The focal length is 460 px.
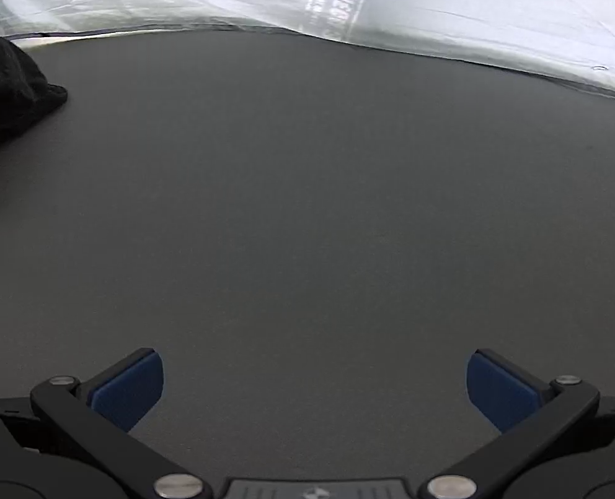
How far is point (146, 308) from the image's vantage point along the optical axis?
392mm

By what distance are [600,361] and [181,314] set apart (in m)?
0.388

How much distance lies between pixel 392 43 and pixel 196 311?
54.5 centimetres

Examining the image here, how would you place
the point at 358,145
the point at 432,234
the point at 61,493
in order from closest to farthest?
1. the point at 61,493
2. the point at 432,234
3. the point at 358,145

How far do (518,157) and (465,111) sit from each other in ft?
0.350

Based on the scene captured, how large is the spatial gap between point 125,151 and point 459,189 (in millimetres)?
392

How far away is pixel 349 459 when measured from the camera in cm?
31.9

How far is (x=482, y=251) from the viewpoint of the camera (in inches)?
17.69

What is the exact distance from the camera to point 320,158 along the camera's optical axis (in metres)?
0.524

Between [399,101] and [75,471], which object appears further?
[399,101]

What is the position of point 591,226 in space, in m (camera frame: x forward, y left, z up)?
(0.479, -0.335, 0.027)

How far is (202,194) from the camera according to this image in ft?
1.578

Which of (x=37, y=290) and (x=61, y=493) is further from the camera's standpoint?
(x=37, y=290)

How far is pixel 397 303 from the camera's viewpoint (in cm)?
40.8

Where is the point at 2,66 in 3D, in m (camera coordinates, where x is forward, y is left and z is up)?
(0.499, 0.414, 0.246)

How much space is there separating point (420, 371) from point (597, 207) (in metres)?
0.335

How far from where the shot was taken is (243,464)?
0.313 metres

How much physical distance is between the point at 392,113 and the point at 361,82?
0.274 feet

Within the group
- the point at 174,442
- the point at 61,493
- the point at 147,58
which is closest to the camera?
the point at 61,493

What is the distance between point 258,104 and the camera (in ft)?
1.930

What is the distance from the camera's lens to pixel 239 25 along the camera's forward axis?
734 millimetres

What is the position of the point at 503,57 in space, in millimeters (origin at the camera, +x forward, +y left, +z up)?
(677, -323, 318)

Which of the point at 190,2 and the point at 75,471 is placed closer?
the point at 75,471
